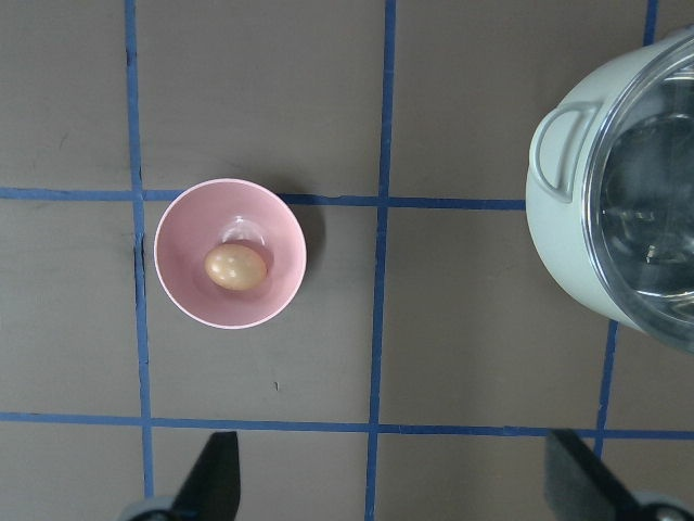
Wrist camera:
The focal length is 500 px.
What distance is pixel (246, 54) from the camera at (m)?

0.466 meters

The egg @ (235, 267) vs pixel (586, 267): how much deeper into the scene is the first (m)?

0.077 meters

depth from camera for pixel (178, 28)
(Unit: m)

0.463 meters

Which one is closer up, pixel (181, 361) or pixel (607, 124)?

Pixel (607, 124)

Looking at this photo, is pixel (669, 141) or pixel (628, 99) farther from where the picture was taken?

Pixel (669, 141)

